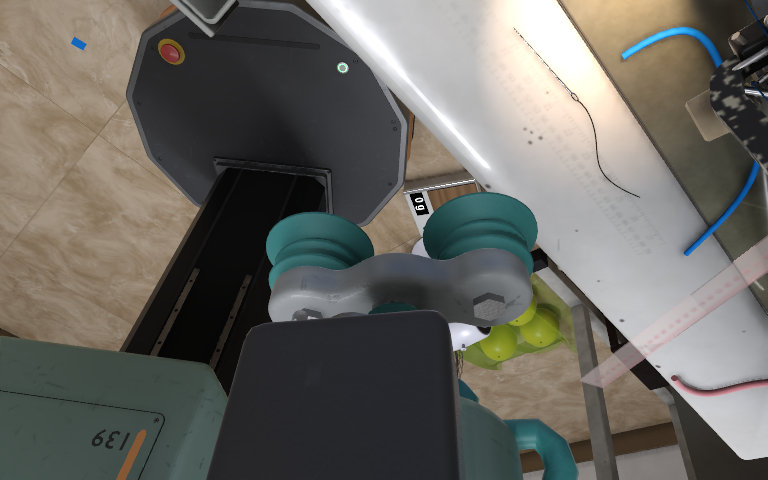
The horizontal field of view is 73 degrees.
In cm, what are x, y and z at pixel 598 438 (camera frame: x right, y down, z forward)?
(53.2, 49.3, 128.8)

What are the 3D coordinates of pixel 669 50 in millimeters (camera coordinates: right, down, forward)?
(171, -114, 311)

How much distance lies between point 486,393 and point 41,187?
173.7 centimetres

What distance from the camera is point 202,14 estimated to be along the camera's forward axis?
38.5 cm

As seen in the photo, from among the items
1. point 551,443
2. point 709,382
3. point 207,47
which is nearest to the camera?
point 551,443

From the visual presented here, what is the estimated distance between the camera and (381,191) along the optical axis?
1084mm

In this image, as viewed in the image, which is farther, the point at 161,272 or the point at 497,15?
the point at 161,272

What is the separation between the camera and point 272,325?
7.9cm

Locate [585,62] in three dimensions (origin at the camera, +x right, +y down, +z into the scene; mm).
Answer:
(126, -111, 325)

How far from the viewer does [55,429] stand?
0.48 meters

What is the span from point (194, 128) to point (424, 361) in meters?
1.06

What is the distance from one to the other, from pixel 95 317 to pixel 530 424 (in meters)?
2.32

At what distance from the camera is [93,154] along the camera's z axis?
4.785 ft

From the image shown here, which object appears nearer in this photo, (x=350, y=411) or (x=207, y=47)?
(x=350, y=411)

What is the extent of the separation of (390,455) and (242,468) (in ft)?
0.06

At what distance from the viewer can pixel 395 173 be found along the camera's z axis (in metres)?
1.05

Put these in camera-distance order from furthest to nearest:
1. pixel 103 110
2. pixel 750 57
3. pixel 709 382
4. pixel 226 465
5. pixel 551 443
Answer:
pixel 103 110, pixel 709 382, pixel 750 57, pixel 551 443, pixel 226 465

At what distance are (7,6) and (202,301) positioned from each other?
91.1 centimetres

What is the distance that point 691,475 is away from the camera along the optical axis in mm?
1726

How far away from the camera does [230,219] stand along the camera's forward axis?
37.77 inches

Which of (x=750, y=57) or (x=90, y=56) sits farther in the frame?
(x=90, y=56)

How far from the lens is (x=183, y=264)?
880 mm

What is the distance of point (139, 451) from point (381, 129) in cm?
68.2
